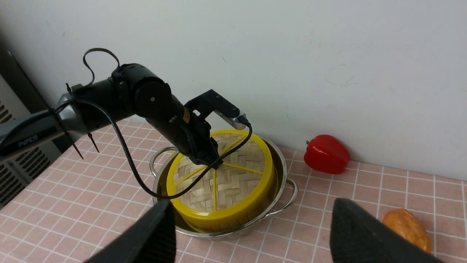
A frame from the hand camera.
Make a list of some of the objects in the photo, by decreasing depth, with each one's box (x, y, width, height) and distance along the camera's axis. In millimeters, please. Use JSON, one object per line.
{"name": "red bell pepper", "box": [304, 135, 46, 39], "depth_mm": 683}
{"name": "silver metal pot", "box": [150, 139, 148, 102], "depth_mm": 681}

